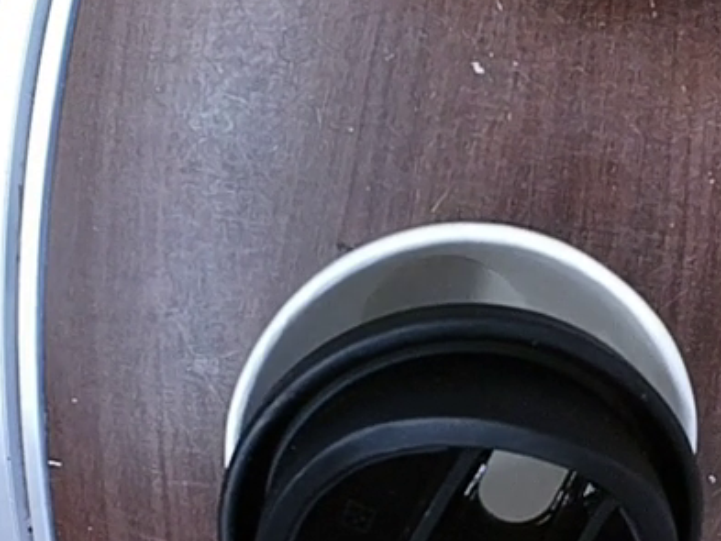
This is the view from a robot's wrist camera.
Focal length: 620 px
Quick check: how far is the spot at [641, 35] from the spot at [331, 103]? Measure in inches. 4.4 inches
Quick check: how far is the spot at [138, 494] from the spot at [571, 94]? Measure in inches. 8.9 inches
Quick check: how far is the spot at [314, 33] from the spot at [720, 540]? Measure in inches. 10.1 inches
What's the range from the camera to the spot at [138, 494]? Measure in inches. 9.2 inches
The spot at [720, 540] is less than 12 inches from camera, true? Yes
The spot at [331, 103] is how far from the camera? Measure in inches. 8.2 inches
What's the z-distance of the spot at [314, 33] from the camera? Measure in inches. 8.1 inches
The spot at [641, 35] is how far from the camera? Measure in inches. 7.6 inches
